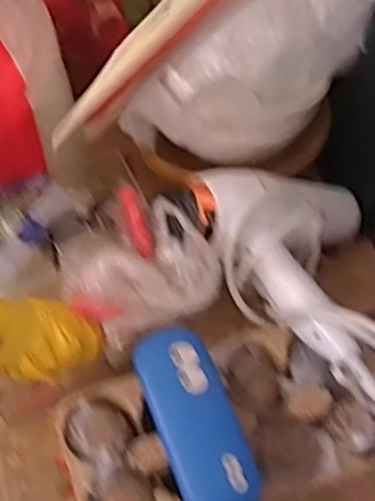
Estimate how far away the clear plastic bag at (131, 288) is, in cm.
60.7
